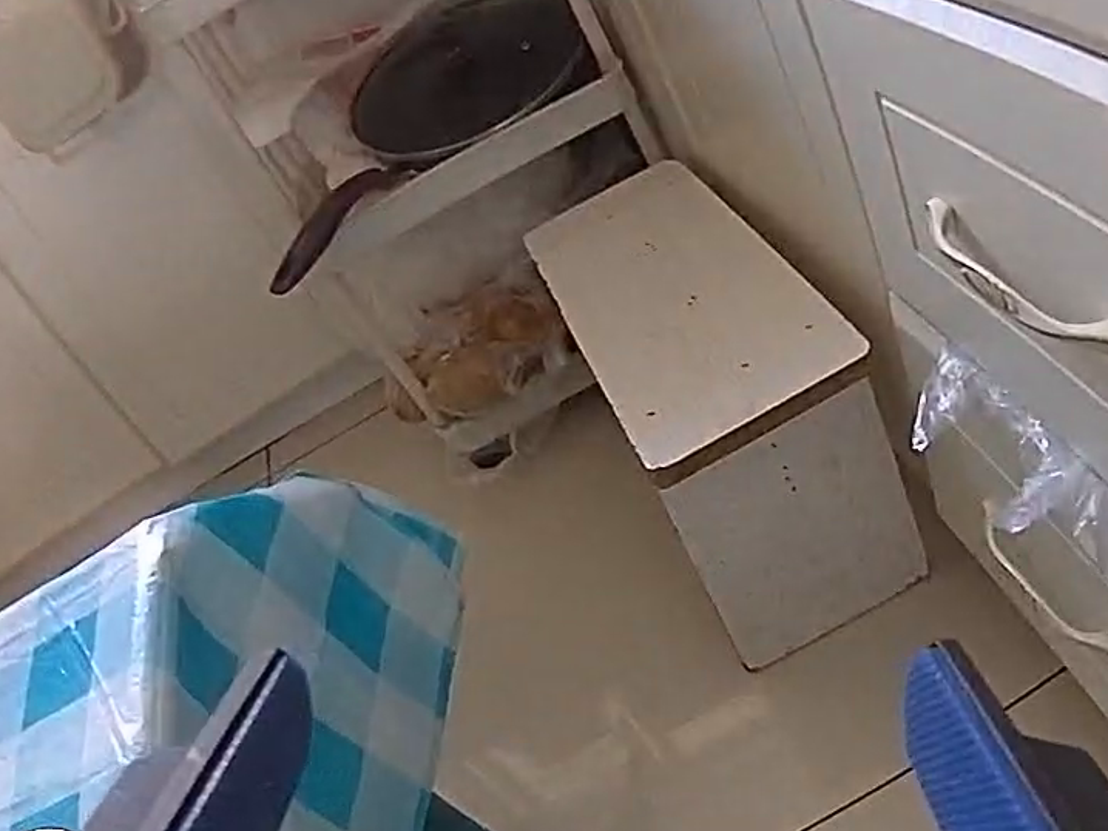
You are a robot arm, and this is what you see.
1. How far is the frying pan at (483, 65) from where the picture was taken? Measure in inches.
About 35.6in.
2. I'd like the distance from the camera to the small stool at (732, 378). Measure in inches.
About 24.6in.
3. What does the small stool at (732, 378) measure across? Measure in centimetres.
About 16.5cm.
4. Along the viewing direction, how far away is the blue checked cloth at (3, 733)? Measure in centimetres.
About 39.0cm.
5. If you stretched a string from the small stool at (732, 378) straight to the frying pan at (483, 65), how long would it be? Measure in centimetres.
About 47.9cm.
